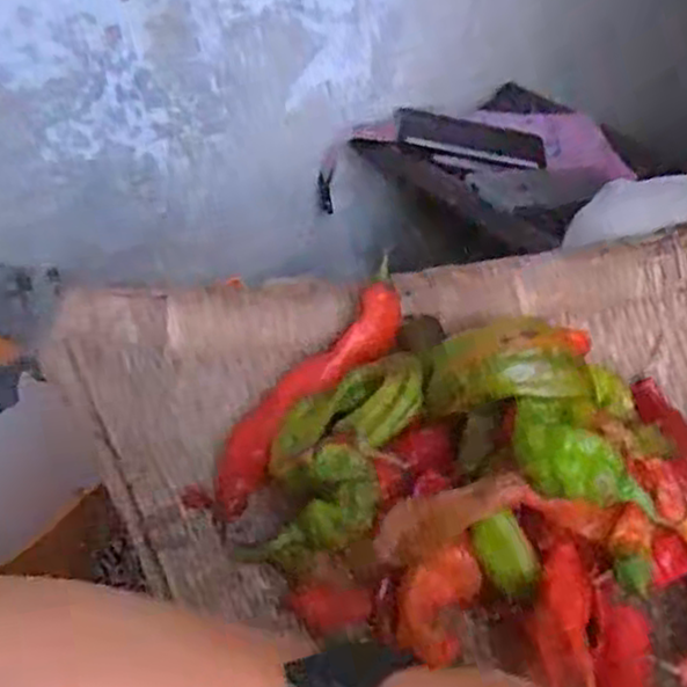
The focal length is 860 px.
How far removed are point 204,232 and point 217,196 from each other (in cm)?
4.1

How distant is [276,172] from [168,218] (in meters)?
0.13

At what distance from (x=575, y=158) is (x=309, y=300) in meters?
0.56

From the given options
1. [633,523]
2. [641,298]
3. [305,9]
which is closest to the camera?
[633,523]

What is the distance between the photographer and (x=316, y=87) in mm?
909

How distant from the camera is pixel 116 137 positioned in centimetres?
82.0

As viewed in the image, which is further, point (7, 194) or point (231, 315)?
point (7, 194)

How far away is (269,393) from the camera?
46.6 cm

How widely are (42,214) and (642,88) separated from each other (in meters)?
0.80

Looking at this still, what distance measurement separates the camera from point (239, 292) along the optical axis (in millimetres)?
477

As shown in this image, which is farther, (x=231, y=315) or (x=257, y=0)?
(x=257, y=0)

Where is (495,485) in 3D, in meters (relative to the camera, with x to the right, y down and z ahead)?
(0.066, 0.062, 0.372)

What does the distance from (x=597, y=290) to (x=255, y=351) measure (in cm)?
21.5

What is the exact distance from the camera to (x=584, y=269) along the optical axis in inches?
20.54

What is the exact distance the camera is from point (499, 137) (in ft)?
3.02

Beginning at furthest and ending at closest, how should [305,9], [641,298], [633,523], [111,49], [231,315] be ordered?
[305,9] → [111,49] → [641,298] → [231,315] → [633,523]

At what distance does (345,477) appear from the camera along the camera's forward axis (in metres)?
0.38

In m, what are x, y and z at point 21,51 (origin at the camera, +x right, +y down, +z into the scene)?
(-0.272, -0.247, 0.730)

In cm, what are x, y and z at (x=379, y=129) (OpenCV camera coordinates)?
(3.9, -23.1, 91.7)

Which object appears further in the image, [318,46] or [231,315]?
[318,46]

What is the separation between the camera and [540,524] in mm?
391

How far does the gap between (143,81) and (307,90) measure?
18.7 centimetres

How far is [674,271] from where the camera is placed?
544mm
